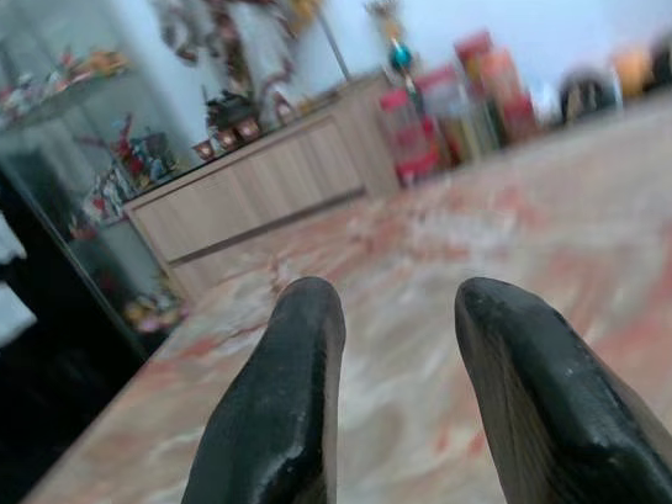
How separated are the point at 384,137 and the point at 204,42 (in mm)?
494

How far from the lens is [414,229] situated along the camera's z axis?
2.039 feet

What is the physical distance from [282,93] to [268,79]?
47 mm

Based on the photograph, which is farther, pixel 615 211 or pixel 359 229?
pixel 359 229

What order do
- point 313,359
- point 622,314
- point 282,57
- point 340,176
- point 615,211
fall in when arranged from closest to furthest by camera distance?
1. point 313,359
2. point 622,314
3. point 615,211
4. point 340,176
5. point 282,57

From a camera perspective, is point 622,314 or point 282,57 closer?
point 622,314

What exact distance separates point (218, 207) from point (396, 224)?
51.3 centimetres

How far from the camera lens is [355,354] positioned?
42.3cm

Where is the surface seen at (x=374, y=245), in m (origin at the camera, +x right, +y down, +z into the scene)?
(0.049, -0.008, 0.640)

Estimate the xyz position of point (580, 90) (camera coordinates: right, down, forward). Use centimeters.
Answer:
(60.8, -40.3, 122.0)

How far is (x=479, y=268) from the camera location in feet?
1.502

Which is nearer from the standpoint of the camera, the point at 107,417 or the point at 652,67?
the point at 107,417

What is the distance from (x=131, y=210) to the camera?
1.125 meters

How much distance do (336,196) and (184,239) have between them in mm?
381

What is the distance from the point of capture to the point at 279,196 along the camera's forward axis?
1012mm

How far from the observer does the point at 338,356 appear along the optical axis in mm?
80

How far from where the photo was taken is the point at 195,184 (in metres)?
1.048

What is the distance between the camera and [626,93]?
1174 millimetres

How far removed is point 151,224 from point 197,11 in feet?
1.674

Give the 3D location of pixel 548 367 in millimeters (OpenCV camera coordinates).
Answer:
(28, 16, 65)

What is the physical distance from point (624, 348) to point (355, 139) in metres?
0.744

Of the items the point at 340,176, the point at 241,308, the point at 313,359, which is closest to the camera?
the point at 313,359

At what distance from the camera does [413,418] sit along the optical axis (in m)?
0.323
